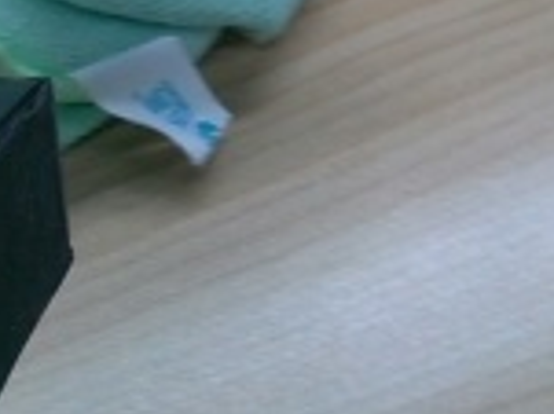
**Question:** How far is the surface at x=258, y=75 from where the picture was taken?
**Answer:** about 193mm

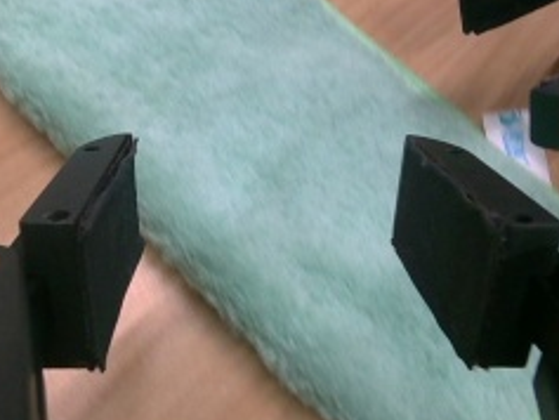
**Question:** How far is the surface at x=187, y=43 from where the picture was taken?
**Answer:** about 181mm

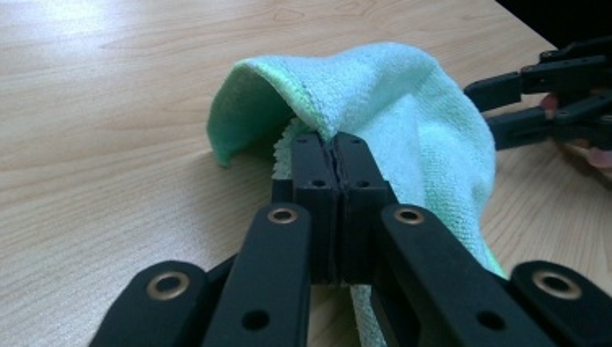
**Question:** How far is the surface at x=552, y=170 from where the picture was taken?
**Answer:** about 279mm

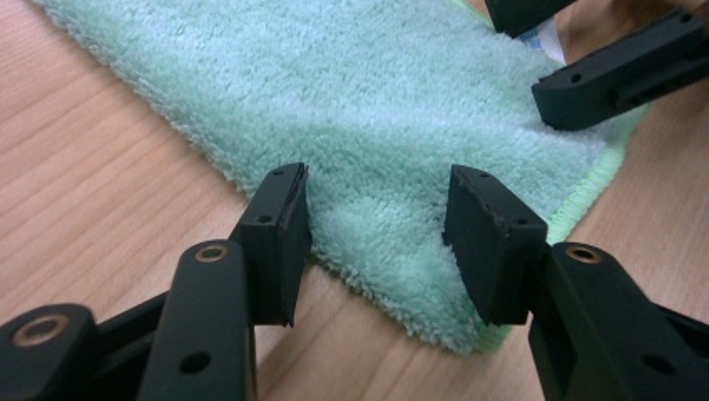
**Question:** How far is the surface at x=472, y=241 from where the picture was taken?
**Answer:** about 82mm

